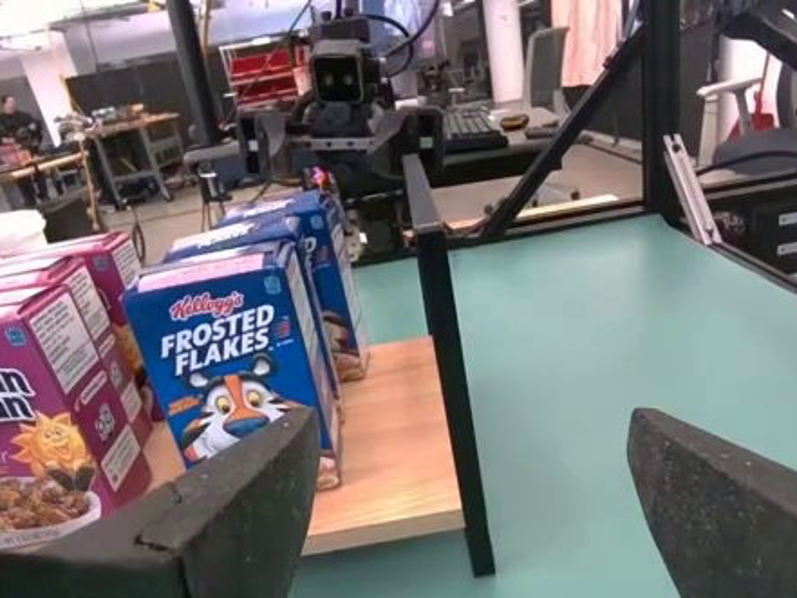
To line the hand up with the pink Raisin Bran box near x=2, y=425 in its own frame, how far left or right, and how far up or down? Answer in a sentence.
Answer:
Shift 20.6 cm to the left and 7.8 cm down.
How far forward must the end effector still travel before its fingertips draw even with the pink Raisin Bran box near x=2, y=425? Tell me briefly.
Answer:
14.2 cm along the approach axis.
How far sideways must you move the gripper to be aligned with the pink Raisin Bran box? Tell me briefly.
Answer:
Probably 20.6 cm to the left.
